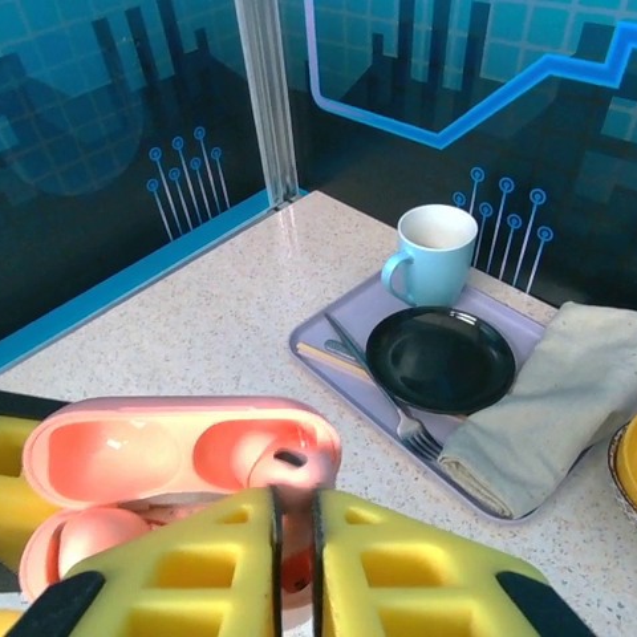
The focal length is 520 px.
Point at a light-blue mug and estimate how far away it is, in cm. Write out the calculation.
Pixel: (437, 232)
Endpoints: (414, 304), (447, 206)
Apparent size = √((447 - 414)² + (304 - 206)²) = 103 px
Physical size ≈ 11.4 cm
Distance from the camera = focal length × physical size / apparent size = 520 × 11.4 / 103 = 57.6 cm
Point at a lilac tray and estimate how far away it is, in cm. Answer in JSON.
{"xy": [369, 304], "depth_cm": 62.6}
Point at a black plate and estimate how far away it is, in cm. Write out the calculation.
Pixel: (437, 357)
Endpoints: (367, 356), (515, 365)
Apparent size = √((515 - 367)² + (365 - 356)²) = 148 px
Physical size ≈ 14.8 cm
Distance from the camera = focal length × physical size / apparent size = 520 × 14.8 / 148 = 52.0 cm
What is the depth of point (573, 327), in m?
0.527
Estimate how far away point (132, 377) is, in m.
0.596
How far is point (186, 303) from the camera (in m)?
0.676
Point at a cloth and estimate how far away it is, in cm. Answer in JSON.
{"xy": [510, 454], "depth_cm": 44.7}
